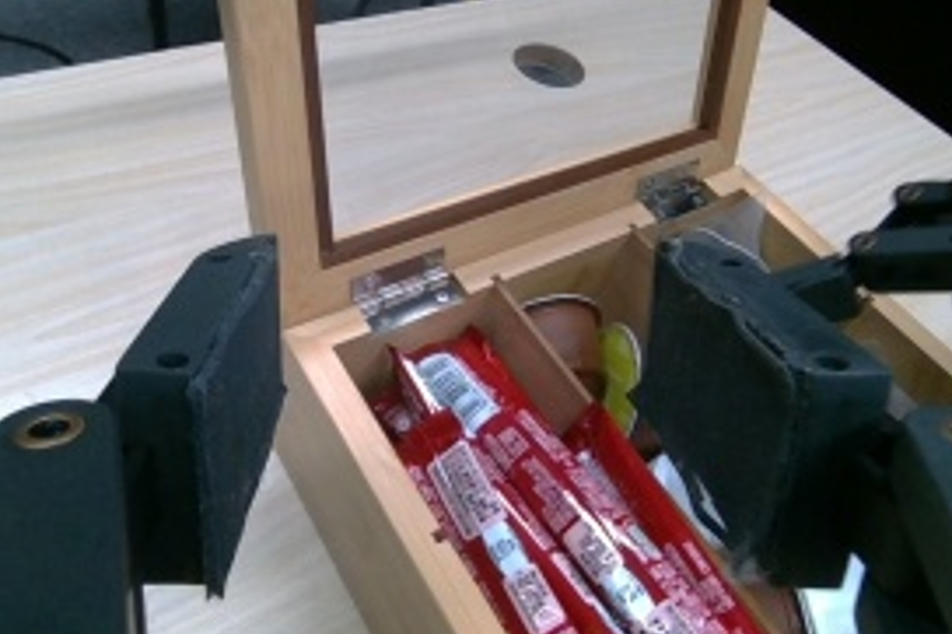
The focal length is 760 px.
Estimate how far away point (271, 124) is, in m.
0.213
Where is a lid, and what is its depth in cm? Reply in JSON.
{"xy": [502, 106], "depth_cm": 26.9}
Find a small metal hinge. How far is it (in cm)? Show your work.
Position in the image: (411, 288)
Opposite edges: (396, 266), (417, 318)
Size in the image = √((417 - 396)² + (318 - 266)²) = 56 px
Actual size ≈ 1.9 cm
Distance = focal length · actual size / size in the image = 760 · 1.9 / 56 = 25.8 cm
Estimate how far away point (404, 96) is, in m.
0.243
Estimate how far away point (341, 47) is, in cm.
22.3
